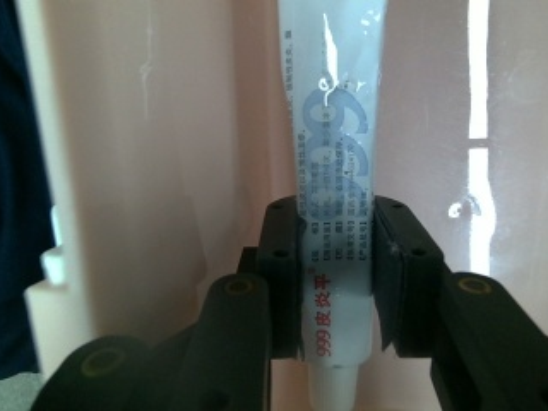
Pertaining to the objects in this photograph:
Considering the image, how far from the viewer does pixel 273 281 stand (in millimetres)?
78

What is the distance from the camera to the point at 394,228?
0.284ft

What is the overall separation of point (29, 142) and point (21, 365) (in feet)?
0.592

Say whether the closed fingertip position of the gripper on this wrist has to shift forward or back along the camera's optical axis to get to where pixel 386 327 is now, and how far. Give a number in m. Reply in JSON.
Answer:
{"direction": "back", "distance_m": 0.026}

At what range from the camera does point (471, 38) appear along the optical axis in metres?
0.138

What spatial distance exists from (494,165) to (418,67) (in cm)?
5.0

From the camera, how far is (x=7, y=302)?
0.899 ft

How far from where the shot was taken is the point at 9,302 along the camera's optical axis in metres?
0.275

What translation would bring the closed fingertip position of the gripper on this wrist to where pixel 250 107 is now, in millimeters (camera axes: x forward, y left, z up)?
(56, 27, 52)

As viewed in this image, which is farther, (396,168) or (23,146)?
(23,146)

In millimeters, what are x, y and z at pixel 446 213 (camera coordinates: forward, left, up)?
(154, -74, -3)

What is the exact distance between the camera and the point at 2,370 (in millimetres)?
306

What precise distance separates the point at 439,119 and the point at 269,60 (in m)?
0.076

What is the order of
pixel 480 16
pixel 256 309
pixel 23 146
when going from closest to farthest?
pixel 256 309 < pixel 480 16 < pixel 23 146

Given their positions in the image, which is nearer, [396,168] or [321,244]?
[321,244]

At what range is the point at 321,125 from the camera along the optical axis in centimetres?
8.8

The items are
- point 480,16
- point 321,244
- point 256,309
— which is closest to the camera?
point 256,309

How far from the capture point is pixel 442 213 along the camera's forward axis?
0.155 meters

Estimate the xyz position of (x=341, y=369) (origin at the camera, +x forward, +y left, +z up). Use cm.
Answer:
(10.9, -2.0, -4.9)

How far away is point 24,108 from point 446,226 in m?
0.265

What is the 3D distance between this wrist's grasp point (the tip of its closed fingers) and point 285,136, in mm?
68

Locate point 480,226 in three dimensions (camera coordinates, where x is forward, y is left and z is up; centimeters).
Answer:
(15.1, -8.8, -0.9)

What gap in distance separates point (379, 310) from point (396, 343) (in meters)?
0.013

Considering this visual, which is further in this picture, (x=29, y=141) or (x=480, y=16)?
(x=29, y=141)

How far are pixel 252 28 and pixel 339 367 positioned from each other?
0.450 feet

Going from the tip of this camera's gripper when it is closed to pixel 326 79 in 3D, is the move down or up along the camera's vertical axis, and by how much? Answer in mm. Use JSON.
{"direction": "up", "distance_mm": 37}

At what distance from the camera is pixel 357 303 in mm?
98
